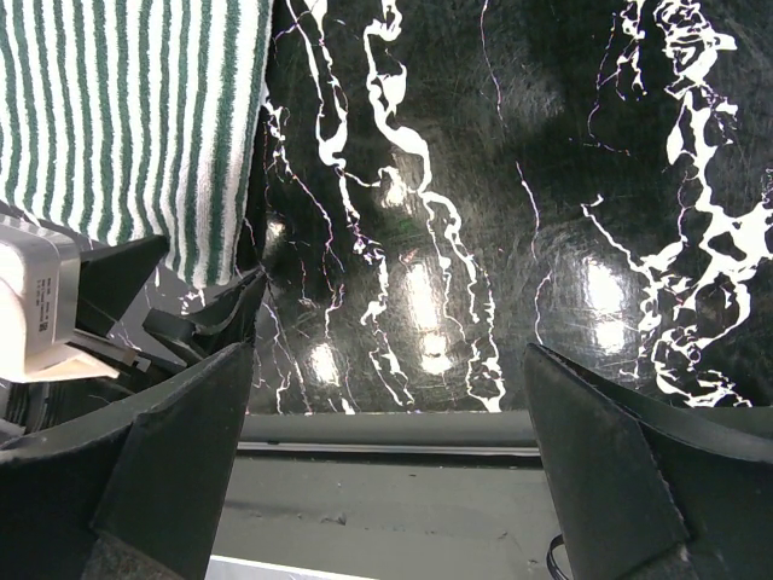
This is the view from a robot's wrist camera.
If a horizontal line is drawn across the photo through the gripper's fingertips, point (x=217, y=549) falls below it.
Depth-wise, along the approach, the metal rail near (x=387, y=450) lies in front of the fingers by 5.5 cm.
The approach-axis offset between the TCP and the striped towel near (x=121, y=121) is 19.1 cm.
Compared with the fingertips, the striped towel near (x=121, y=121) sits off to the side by 16.7 cm left.
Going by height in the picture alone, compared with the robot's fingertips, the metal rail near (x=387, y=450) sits lower.
